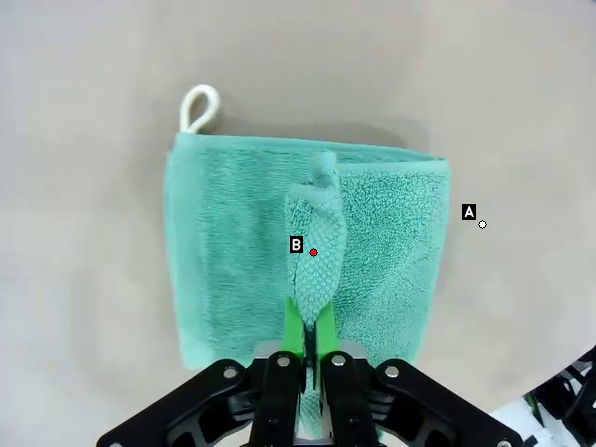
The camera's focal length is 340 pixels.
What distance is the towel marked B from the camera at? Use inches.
5.4
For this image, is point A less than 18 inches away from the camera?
Yes.
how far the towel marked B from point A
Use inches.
8.1
